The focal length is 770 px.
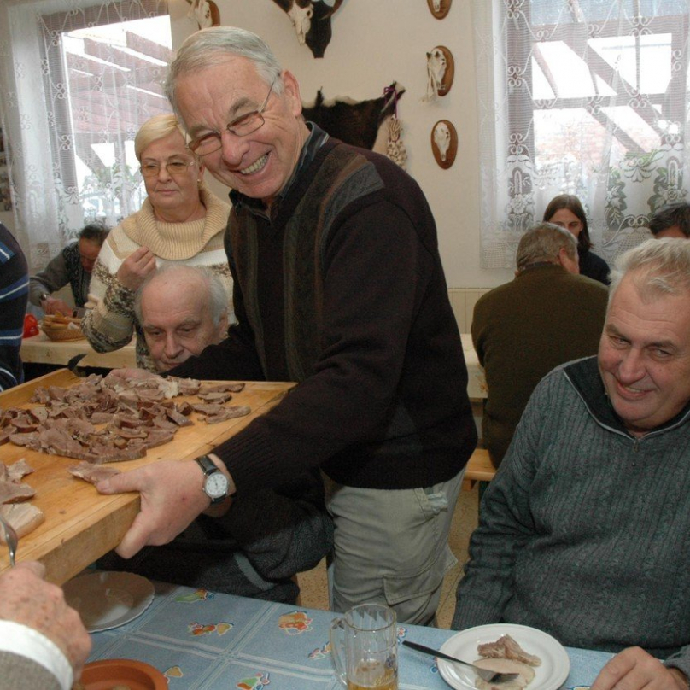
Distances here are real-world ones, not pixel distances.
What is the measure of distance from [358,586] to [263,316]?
2.09 feet

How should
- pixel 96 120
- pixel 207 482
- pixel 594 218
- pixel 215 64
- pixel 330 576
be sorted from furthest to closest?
pixel 96 120 → pixel 594 218 → pixel 330 576 → pixel 215 64 → pixel 207 482

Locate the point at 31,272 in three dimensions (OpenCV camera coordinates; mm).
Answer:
(-2490, -572, 6090)

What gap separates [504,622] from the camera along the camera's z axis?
1.54 metres

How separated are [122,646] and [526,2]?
13.6ft

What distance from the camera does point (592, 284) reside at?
115 inches

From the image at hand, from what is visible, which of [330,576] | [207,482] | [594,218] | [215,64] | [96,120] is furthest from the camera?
[96,120]

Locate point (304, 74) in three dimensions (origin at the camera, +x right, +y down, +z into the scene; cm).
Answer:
(-27, -178, 505)

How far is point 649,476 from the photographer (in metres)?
1.42

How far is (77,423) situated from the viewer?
1393 mm

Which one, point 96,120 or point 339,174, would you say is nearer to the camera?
point 339,174

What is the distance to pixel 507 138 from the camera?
180 inches

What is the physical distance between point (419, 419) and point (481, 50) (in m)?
3.53

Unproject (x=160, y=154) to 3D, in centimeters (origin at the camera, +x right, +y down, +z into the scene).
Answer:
(-63, -65, 261)

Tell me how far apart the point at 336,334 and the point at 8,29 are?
18.1 ft

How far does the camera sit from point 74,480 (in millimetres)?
1166

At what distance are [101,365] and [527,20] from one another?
10.1ft

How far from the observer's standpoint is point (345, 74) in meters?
4.93

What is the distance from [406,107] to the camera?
4820mm

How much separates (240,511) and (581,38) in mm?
3746

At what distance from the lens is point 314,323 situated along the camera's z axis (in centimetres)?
158

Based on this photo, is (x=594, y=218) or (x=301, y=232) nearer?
(x=301, y=232)

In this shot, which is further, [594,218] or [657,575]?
[594,218]
